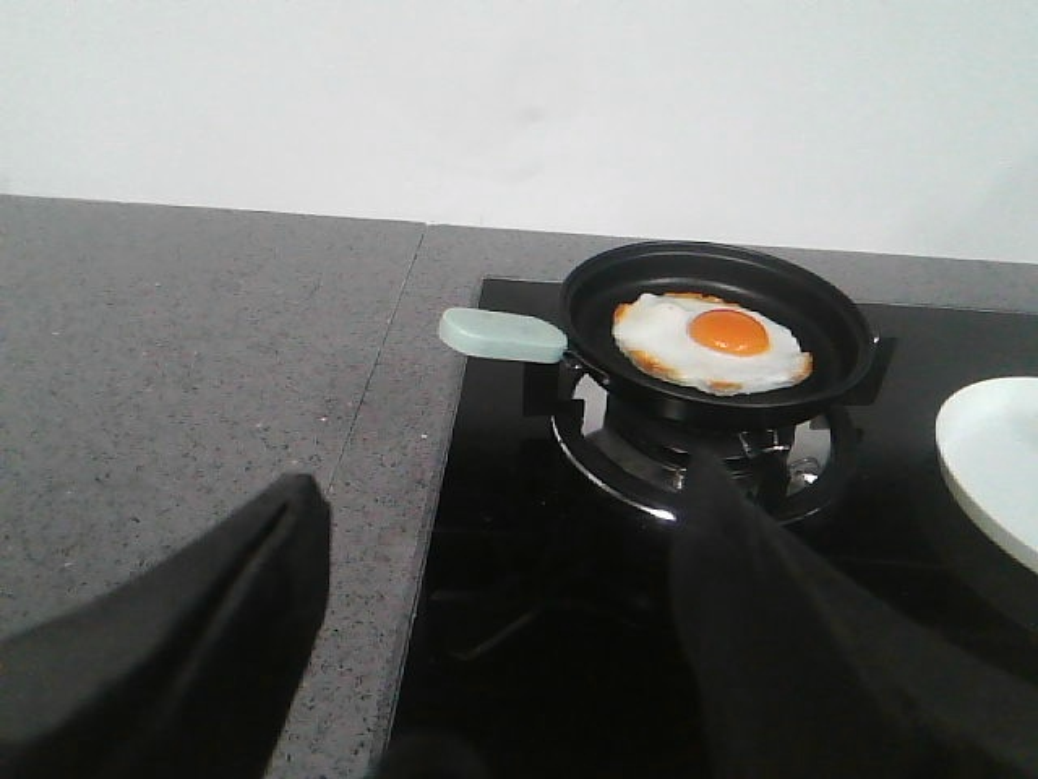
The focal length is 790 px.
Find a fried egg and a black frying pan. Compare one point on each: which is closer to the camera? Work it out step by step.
Fried egg: pixel (690, 340), depth: about 42.9 cm
Black frying pan: pixel (769, 284), depth: about 47.6 cm
Depths: 42.9 < 47.6
Answer: fried egg
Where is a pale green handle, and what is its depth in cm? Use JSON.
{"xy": [474, 331], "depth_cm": 34.7}
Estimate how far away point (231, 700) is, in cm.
8.6
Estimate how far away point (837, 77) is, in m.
0.625
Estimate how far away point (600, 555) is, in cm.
39.7
